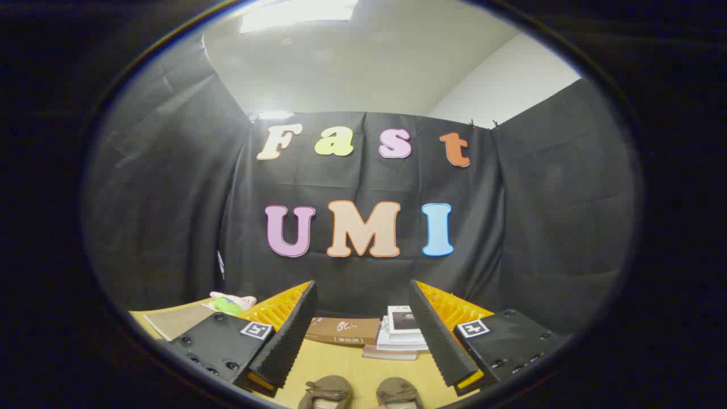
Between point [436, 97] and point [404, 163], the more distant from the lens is point [436, 97].
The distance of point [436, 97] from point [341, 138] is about 186 cm.
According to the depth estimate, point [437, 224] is 92 cm from the camera.
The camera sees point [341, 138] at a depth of 107 cm.
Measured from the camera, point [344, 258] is 91 cm away.
